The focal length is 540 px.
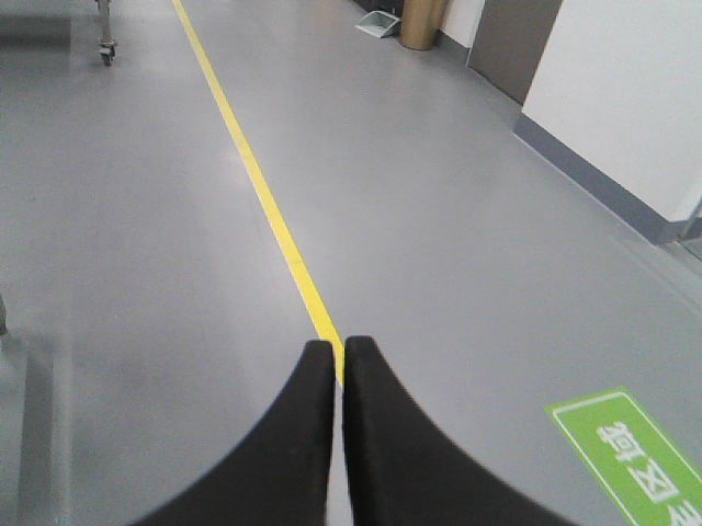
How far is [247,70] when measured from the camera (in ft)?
9.570

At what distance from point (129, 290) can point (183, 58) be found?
1808 mm

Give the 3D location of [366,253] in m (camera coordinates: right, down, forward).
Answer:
(0.097, 0.049, 1.807)

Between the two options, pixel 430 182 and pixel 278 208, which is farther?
pixel 430 182

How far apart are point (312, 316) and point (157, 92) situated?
155.6cm

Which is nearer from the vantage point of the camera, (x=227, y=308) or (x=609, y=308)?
(x=227, y=308)

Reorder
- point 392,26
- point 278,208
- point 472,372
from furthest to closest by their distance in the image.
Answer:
point 392,26 > point 278,208 > point 472,372

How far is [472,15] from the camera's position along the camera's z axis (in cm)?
340.5

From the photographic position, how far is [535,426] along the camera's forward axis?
1354mm

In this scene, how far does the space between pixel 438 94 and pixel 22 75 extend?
6.863ft

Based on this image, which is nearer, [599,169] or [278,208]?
[278,208]

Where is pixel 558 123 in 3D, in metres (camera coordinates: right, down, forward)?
(1.018, -0.535, 2.508)

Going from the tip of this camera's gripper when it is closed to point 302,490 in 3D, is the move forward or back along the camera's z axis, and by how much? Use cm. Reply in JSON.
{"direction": "back", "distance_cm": 5.7}

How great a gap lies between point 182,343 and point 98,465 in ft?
1.152

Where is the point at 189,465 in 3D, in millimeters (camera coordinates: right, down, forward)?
(-311, 474, 1140)

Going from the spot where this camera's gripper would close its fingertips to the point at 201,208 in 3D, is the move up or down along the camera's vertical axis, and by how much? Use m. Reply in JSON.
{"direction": "up", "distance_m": 0.135}

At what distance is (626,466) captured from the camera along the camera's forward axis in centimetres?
130.3

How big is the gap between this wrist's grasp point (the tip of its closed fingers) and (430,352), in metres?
1.427

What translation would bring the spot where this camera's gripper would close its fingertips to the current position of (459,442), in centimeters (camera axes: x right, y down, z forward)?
(28.5, 45.0, 116.3)

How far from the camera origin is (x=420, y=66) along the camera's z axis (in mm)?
3421

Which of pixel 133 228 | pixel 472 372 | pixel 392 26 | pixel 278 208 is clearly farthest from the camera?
pixel 392 26

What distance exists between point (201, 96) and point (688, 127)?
6.653 ft

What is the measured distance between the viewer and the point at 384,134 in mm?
2559

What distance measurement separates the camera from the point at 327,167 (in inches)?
87.89

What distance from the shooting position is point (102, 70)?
8.674ft

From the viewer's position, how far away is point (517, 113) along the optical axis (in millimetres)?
3031

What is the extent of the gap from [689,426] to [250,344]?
3.864 feet
